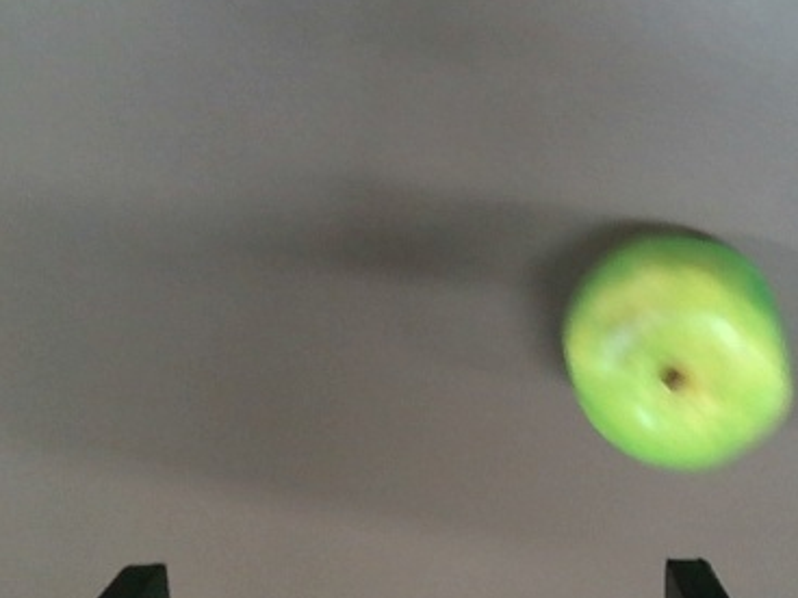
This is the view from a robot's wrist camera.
Q1. I'm about to grab the apple located at (677,365). How wide is it? Use centimeters. Roughly is fine.
A1. Maybe 7cm.

Q2. So how far away from us is the apple located at (677,365) in this picture? Use centimeters. Roughly is fine.
A2. I'd say 28cm.

